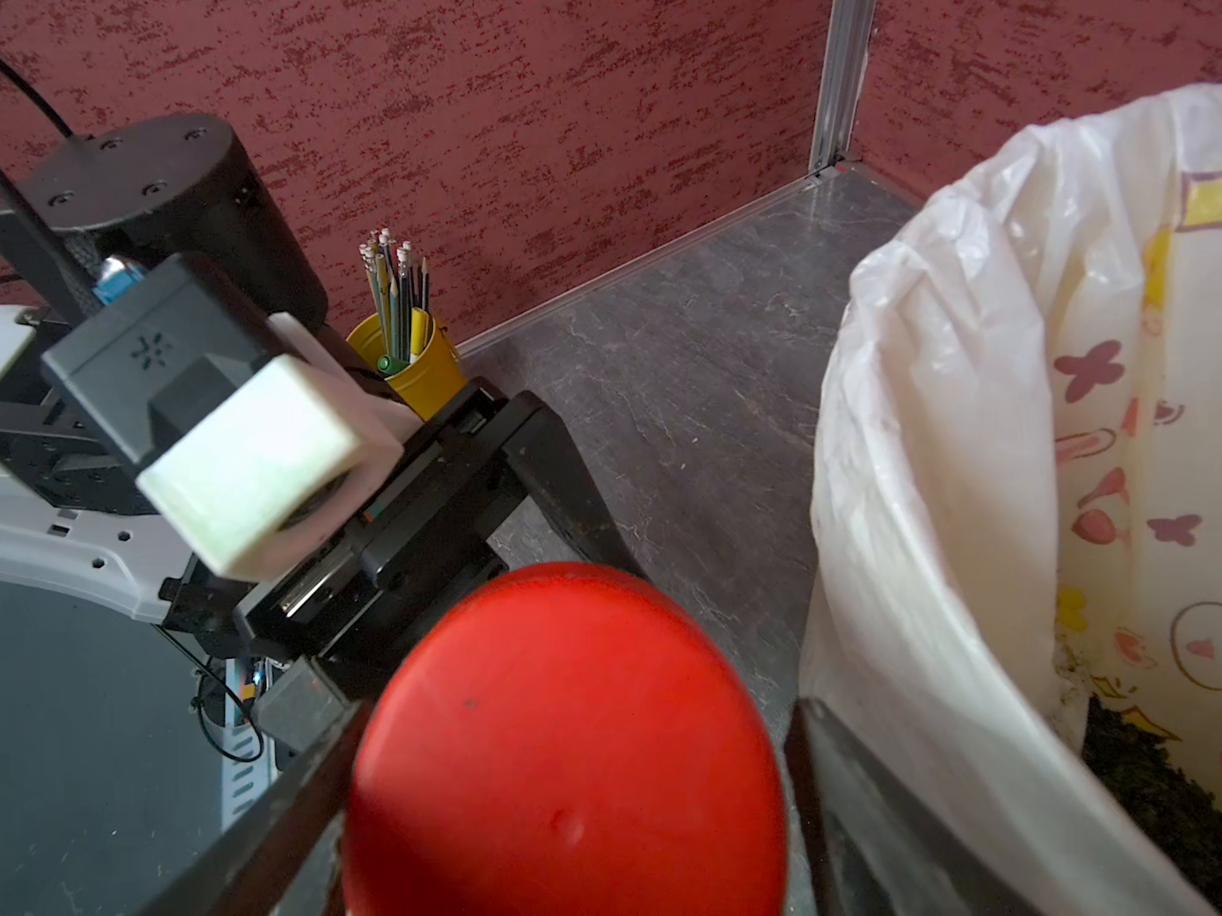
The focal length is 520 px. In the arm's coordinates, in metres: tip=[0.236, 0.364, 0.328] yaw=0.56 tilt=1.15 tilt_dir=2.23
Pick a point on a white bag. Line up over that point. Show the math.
White bag: at (1076, 438)
Spot straight below the gripper: (580, 738)
Error right in the image ≈ 0.191 m
Error up in the image ≈ 0.121 m
Image right, in the arm's axes = (cos(yaw), sin(yaw)) = (cos(0.56), sin(0.56)) = (0.847, 0.531)
Image up, in the arm's axes = (-sin(yaw), cos(yaw)) = (-0.531, 0.847)
Move = error right × image right + error up × image up = 0.191 × (0.847, 0.531) + 0.121 × (-0.531, 0.847) = (0.098, 0.204) m
Goal = tip + move = (0.236, 0.364) + (0.098, 0.204) = (0.334, 0.568) m
Distance to move = √(0.098² + 0.204²) = 0.226 m
Already lined up (within 0.02 m)? 0.226 ≥ 0.02, so no
